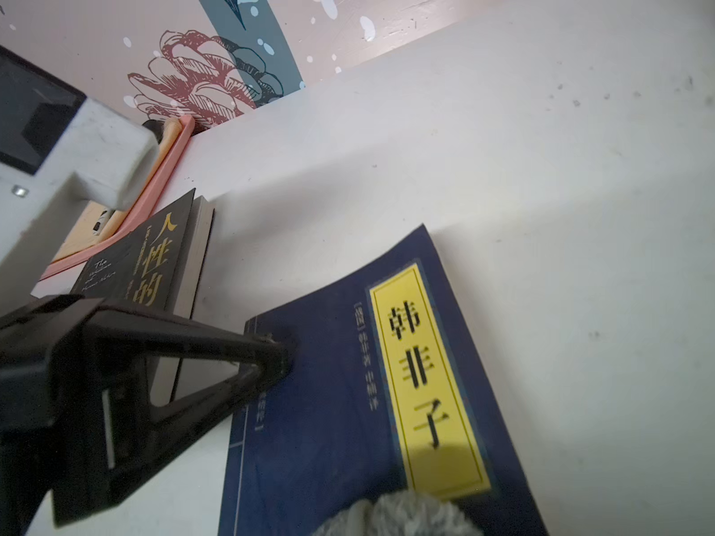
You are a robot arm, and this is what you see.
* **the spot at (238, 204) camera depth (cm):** 27.7
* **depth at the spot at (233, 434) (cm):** 14.3
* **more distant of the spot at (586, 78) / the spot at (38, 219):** spot at (586, 78)
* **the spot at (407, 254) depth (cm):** 14.6
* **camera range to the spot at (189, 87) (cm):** 45.4
